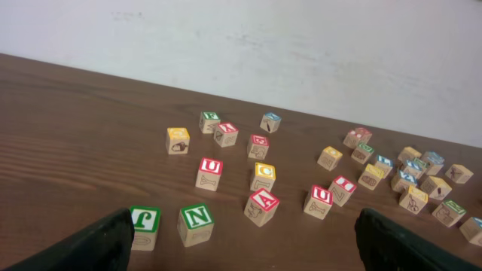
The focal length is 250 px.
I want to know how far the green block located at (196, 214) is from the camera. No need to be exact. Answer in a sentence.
The scene depth at the green block located at (196, 214) is 10 inches.
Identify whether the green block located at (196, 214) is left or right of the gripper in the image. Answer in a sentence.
Relative to the gripper, the green block located at (196, 214) is on the left.
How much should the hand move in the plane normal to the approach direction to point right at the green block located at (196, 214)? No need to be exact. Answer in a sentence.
It's 2 inches to the left and 5 inches down in the gripper's frame.
